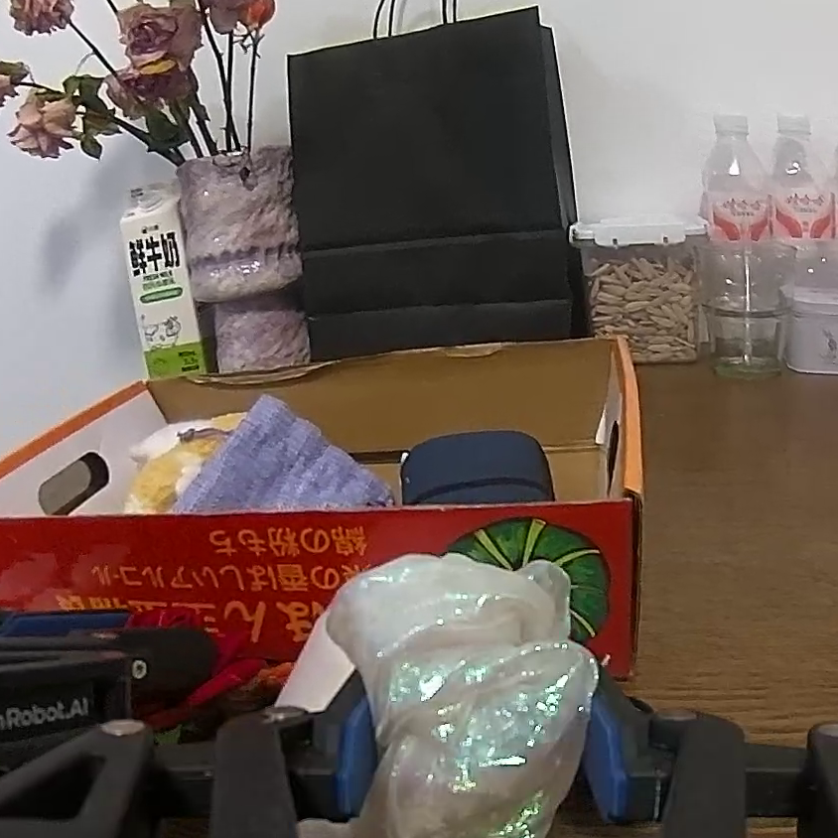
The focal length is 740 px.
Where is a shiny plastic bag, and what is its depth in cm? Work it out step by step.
Position in the image: (477, 683)
Endpoints: (372, 711), (588, 711)
Size in the image = 588 − 372 = 216 px
Physical size ≈ 3.5 cm
Distance = focal length × physical size / size in the image = 740 × 3.5 / 216 = 12.0 cm
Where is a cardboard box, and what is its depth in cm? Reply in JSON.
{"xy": [261, 576], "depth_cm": 25.1}
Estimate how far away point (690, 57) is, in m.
0.592
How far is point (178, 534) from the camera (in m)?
0.248
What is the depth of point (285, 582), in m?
0.250
